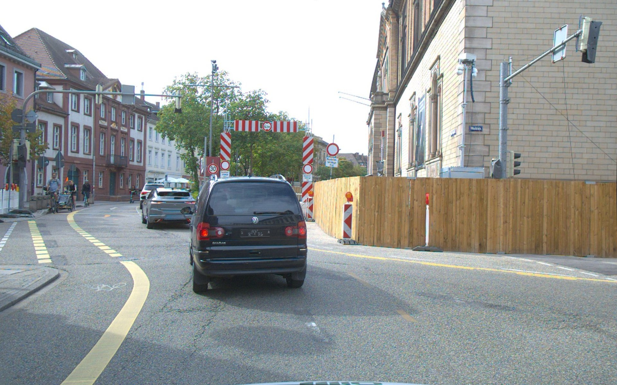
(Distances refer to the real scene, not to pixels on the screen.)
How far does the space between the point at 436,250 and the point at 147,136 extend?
6149 centimetres

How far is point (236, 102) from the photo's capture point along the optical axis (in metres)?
52.0

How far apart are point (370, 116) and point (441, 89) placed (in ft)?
104

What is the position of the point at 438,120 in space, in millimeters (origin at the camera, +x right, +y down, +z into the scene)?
(5986, -3172, 24864)

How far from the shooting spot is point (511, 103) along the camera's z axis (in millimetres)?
19710

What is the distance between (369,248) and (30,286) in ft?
28.7

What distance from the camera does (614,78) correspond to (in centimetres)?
1968

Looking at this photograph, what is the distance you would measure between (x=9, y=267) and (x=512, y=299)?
31.2ft

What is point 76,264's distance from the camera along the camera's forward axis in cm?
1103

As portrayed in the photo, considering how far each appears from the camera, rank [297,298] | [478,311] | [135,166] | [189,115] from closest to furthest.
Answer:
[478,311] → [297,298] → [189,115] → [135,166]

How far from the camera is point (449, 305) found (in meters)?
7.34

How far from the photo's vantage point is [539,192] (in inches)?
574

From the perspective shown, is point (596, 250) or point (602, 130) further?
point (602, 130)

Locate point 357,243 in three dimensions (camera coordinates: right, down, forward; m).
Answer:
(1.33, 1.58, 15.78)

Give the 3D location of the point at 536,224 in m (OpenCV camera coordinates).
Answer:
(6.24, 0.95, 14.54)

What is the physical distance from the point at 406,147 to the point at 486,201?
23659 mm

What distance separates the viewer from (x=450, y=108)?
2229 centimetres

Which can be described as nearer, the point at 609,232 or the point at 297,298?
the point at 297,298

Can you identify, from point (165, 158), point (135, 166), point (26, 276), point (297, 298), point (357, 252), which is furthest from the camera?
point (165, 158)

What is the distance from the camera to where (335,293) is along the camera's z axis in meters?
7.94

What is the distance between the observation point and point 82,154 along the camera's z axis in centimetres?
5243

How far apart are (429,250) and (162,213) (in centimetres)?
934

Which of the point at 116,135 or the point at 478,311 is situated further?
the point at 116,135
